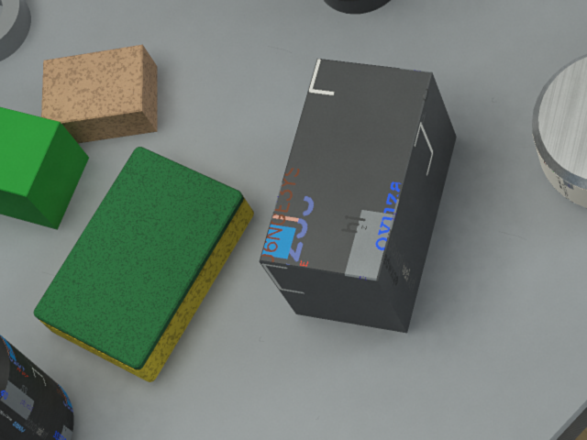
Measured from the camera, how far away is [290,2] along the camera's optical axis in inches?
40.68

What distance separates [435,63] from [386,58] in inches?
1.15

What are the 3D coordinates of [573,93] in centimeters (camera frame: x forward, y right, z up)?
(92.3, 15.0, 6.8)

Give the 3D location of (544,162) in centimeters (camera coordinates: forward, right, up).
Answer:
(91.7, 13.3, 3.0)

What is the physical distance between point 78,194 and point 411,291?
8.57 inches

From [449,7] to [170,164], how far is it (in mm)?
187

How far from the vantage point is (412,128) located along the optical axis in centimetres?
88.9

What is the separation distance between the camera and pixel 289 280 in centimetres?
89.8

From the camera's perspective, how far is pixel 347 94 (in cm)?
90.7

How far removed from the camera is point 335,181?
0.888m

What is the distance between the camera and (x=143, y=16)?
3.464ft

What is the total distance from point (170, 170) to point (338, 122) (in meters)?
0.121

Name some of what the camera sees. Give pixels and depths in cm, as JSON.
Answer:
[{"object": "box", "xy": [102, 93], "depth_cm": 100.6}]

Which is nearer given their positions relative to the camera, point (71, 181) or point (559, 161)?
point (559, 161)

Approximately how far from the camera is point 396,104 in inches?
35.33

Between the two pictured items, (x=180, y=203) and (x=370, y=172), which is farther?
(x=180, y=203)

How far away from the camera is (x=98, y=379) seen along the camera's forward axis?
3.164 feet

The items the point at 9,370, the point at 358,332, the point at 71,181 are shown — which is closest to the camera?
the point at 9,370
